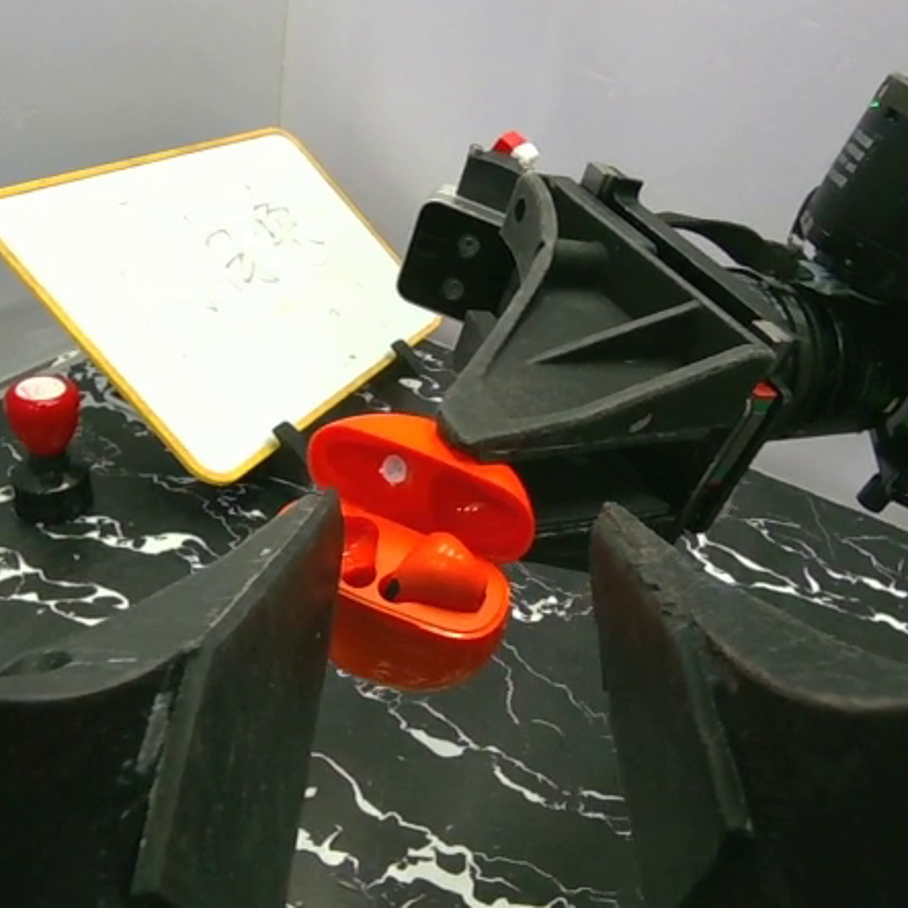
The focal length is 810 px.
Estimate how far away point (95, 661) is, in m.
0.08
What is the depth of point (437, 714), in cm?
38.4
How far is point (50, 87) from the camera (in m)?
0.52
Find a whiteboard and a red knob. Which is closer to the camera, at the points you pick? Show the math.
Whiteboard: at (214, 273), depth ≈ 53.0 cm
Red knob: at (42, 404), depth ≈ 40.6 cm
Depths: 40.6 < 53.0
Closer: red knob
